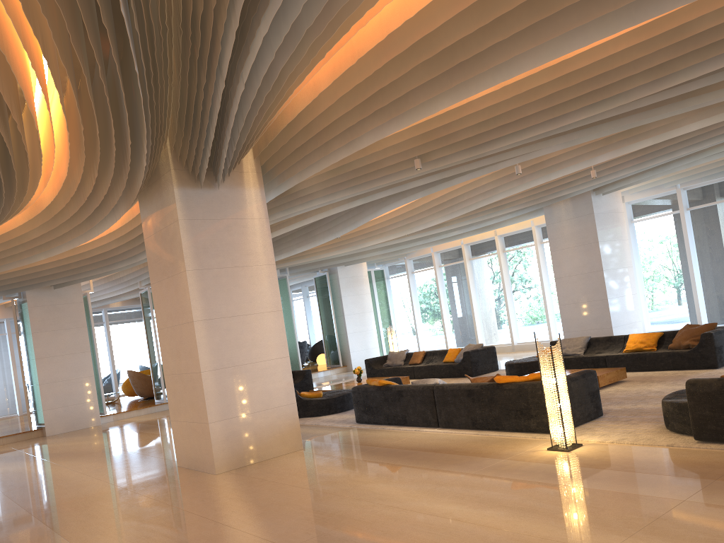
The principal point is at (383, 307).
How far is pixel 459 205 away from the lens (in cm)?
1309

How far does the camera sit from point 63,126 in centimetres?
729

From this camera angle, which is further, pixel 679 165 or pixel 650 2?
pixel 679 165

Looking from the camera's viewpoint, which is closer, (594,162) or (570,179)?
(594,162)

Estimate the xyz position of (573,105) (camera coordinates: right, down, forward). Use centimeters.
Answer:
(217, -231, 717)

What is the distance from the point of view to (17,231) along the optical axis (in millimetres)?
10412

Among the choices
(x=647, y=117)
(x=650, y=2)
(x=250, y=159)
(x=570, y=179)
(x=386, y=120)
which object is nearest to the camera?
(x=650, y=2)

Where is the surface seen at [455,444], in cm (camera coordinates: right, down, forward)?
(83, 158, 723)

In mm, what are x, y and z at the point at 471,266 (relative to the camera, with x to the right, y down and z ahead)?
(2796, -1293, 19872)

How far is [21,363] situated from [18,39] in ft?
38.0

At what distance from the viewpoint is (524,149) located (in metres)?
8.59

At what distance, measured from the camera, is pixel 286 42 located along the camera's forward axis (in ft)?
15.9

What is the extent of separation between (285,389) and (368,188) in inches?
126

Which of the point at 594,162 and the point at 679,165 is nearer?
the point at 594,162

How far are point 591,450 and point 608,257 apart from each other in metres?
8.51

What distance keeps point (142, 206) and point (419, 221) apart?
7293 millimetres

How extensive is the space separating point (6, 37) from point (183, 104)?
162 cm

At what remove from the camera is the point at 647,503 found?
14.4 feet

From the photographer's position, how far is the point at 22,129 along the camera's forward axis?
250 inches

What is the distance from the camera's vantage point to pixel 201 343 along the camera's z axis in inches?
301

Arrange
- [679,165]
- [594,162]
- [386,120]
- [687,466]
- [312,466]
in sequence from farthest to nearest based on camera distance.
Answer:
[679,165] > [594,162] > [312,466] > [386,120] > [687,466]

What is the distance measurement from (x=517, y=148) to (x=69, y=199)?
621cm

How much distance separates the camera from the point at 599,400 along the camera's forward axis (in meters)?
7.38
